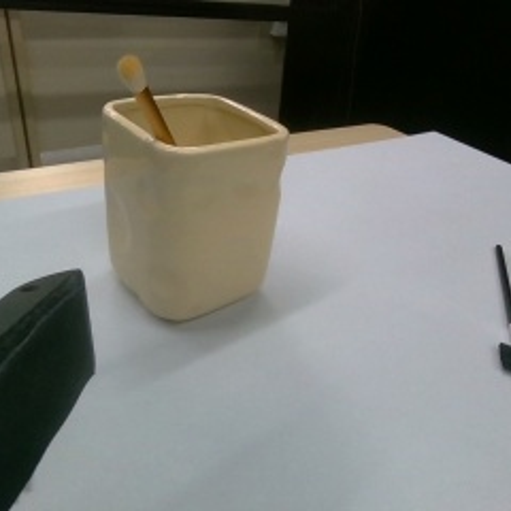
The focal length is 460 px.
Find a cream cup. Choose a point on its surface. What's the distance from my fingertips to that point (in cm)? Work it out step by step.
Where the fingertips would meet: pixel (304, 286), depth ≈ 11.4 cm
Cream cup: pixel (192, 203), depth ≈ 22.4 cm
Ahead = object depth - fingertip depth = 22.4 - 11.4 = 11.0 cm
Right of the fingertips ≈ -4.5 cm
Down from the fingertips ≈ -3.3 cm
Straight-line distance = √(ahead² + right² + down²) = √(11.0² + (-4.5)² + (-3.3)²) = 12.3 cm
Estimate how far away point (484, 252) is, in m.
0.397
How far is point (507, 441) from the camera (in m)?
0.235
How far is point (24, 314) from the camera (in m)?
0.068
